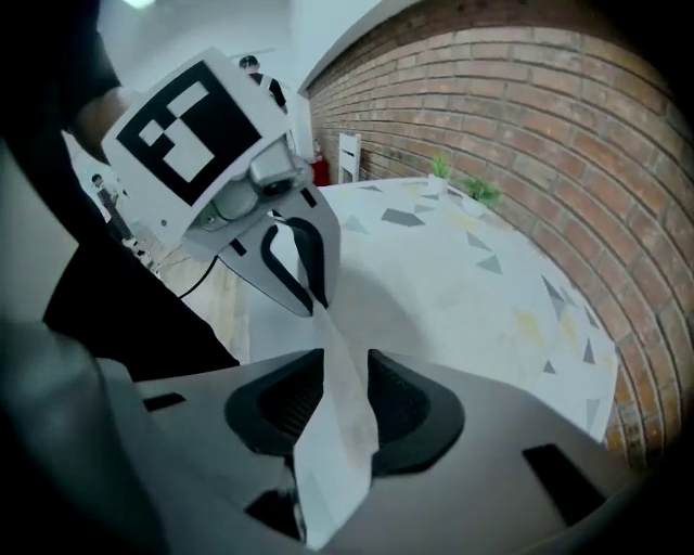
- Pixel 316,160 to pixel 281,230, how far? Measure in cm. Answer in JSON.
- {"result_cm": 184.4}
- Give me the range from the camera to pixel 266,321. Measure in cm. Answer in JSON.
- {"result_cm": 17.5}
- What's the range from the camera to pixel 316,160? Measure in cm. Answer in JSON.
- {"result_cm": 166.0}
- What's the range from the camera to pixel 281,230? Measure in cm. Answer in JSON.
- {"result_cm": 29.7}
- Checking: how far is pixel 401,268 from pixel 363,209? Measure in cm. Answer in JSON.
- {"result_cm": 18.4}
